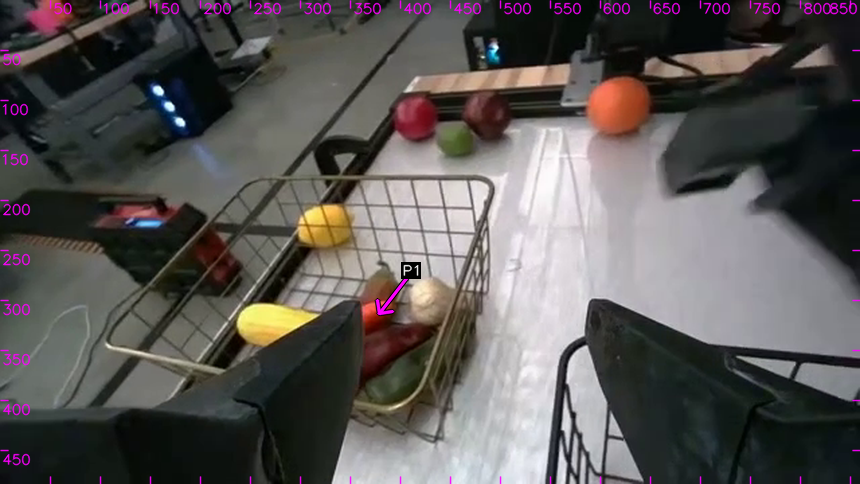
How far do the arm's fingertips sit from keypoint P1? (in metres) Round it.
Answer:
around 0.29 m
